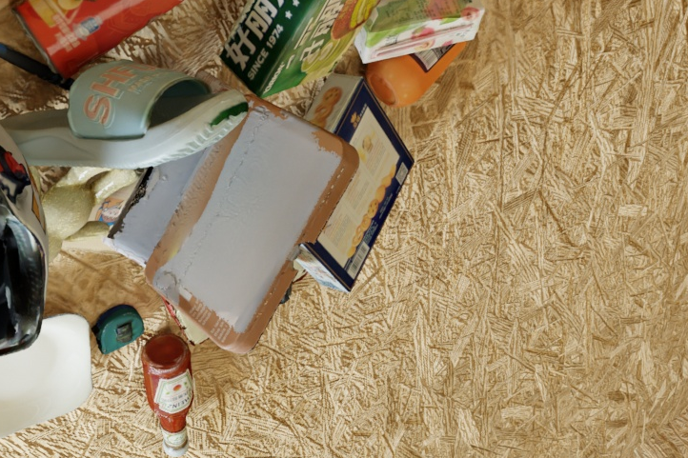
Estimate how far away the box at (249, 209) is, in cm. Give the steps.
Opposite edges: (296, 115), (176, 309)
Real span: about 19.2 cm
Span in pixels = sqrt((296 - 176)^2 + (309 - 115)^2) = 228 px
Focal length: about 870 px
Distance from the camera = focal length * real span / span in pixels = 870 * 19.2 / 228 = 73.3 cm
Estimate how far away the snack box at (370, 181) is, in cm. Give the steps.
Opposite edges: (358, 76), (348, 291)
Real span: about 23.5 cm
Span in pixels = sqrt((358 - 348)^2 + (291 - 76)^2) = 215 px
Distance from the camera = focal length * real span / span in pixels = 870 * 23.5 / 215 = 95.1 cm
